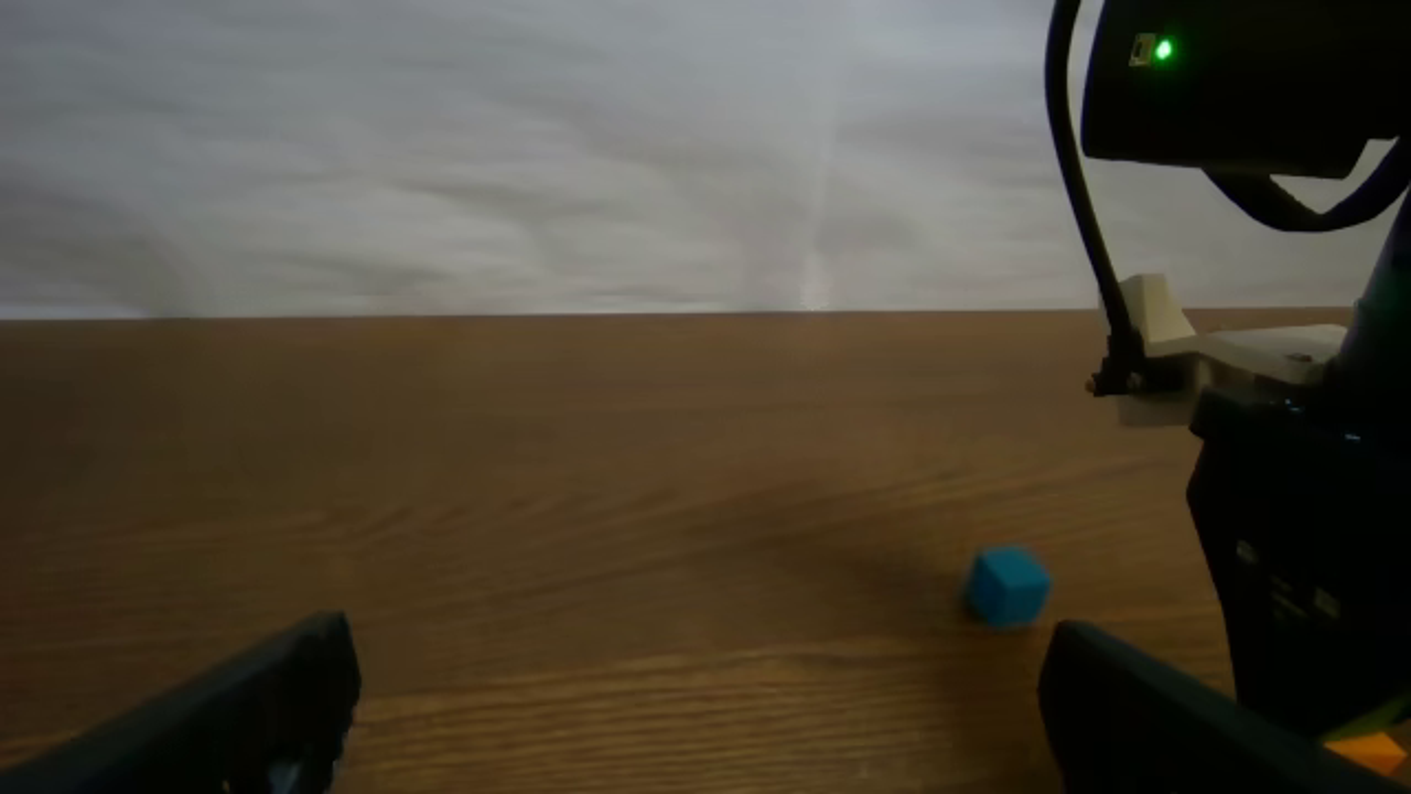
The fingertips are 18.0 centimetres off the table.
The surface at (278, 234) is 7.2 centimetres above the table.
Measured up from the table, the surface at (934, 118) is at 17.9 centimetres.
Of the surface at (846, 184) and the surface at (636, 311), the surface at (636, 311) is lower.
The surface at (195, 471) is 0.0 centimetres above the table.
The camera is 25.9 centimetres above the table.
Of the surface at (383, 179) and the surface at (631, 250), the surface at (383, 179) is higher.
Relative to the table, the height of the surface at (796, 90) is 19.3 centimetres.
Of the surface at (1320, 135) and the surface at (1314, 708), the surface at (1320, 135) is higher.
